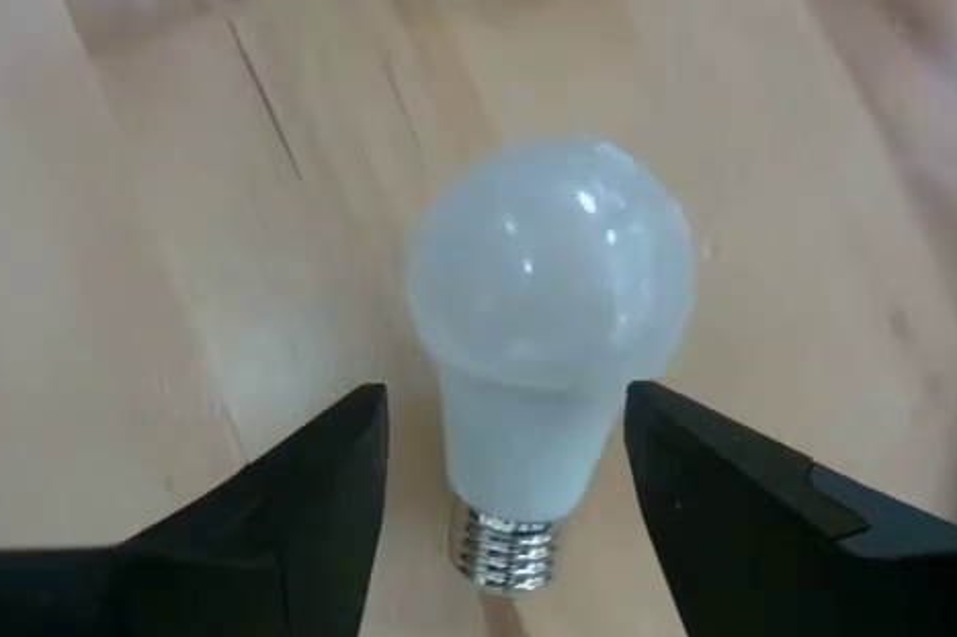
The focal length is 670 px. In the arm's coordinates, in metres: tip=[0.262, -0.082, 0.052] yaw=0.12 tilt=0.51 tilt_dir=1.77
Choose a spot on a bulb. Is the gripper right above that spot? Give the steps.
Bulb: pixel (521, 310)
Where the gripper would land: (522, 408)
Offset right in the picture ≈ 0.000 m
Offset up in the picture ≈ 0.022 m
Picture right, in the arm's axes = (cos(yaw), sin(yaw)) = (cos(0.12), sin(0.12)) = (0.993, 0.120)
Picture up, in the arm's axes = (-sin(yaw), cos(yaw)) = (-0.120, 0.993)
Move = offset right · picture right + offset up · picture up = 0.000 · (0.993, 0.120) + 0.022 · (-0.120, 0.993) = (-0.003, 0.022) m
New position = tip + move = (0.262, -0.082) + (-0.003, 0.022) = (0.259, -0.060) m
Length of the move = √((-0.003)² + 0.022²) = 0.022 m
Lined up (within 0.02 m)? 0.022 ≥ 0.02, so no
